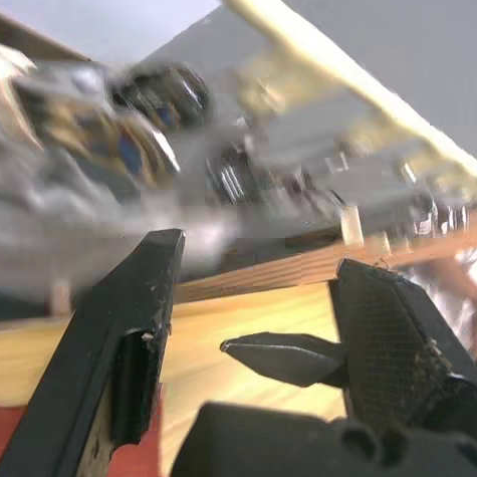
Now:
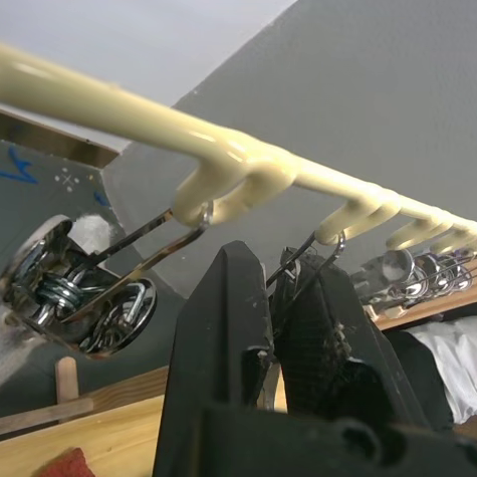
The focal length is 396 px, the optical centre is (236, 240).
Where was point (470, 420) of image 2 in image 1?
hidden
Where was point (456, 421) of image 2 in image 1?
hidden
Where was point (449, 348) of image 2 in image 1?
hidden
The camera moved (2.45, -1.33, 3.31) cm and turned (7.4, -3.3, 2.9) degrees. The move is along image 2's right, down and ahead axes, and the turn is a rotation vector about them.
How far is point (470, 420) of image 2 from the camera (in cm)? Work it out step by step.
In image 1: hidden, so can't triangulate
Estimated depth ≈ 94.0 cm
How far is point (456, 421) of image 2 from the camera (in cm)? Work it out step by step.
In image 1: hidden, so can't triangulate
Estimated depth ≈ 93.7 cm
